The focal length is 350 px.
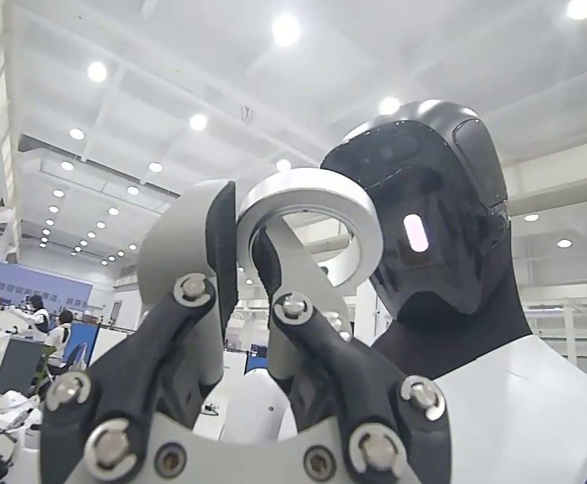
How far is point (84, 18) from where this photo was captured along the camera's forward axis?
398.2 centimetres

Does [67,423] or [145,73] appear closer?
[67,423]

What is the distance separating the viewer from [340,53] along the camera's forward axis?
13.269ft

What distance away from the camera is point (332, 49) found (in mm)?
4008

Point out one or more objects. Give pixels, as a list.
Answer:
- large silver ring (312,190)

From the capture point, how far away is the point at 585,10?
10.479 ft

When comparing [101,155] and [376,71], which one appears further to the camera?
[101,155]

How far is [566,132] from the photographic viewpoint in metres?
4.39

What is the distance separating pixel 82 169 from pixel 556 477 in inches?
321.49

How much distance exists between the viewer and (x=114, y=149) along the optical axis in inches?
247.81

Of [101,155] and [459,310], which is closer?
[459,310]

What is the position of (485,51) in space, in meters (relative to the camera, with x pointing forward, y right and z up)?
(3.755, 2.016, 1.993)

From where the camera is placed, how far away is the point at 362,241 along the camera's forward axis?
0.445 feet

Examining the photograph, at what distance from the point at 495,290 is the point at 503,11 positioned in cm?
415.9

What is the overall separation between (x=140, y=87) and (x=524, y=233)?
239.48 inches

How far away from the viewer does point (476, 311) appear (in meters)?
0.37

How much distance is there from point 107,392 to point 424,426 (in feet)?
0.21

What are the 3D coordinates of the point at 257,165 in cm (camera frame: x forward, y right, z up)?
(616.9, -63.8, 136.2)
